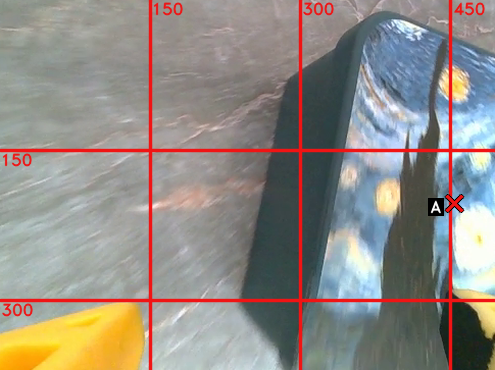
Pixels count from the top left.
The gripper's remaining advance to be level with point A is 49mm.
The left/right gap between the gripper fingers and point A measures 56mm right.
